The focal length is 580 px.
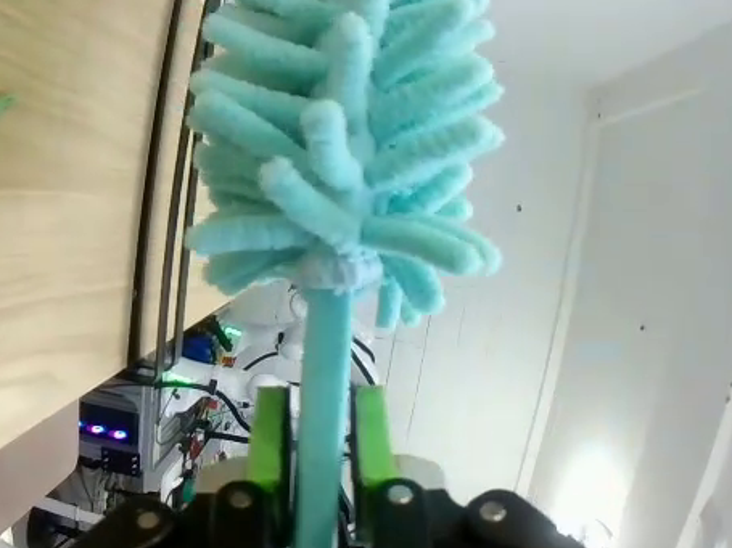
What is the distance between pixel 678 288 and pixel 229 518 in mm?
2316

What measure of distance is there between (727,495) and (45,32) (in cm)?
205.1

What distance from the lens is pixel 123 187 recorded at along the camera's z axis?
236mm

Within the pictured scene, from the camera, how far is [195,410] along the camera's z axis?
2.16 m

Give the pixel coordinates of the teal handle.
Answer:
(320,362)

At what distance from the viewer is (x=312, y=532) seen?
0.11 metres

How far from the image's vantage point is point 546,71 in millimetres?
2827

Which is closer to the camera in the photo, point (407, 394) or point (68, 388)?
point (68, 388)

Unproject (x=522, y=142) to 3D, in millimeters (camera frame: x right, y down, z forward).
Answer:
(856, -711, 3051)

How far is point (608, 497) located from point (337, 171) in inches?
104.57

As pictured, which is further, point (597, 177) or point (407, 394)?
point (407, 394)

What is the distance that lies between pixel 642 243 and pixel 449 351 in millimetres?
1274

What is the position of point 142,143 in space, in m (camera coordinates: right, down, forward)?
(-0.101, -0.060, 0.248)

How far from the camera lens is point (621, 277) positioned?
253.5 centimetres

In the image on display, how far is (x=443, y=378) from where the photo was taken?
3.26 metres

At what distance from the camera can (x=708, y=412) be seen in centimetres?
175.0

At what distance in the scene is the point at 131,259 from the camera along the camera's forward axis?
0.26m

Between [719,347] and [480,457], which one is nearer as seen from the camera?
[719,347]
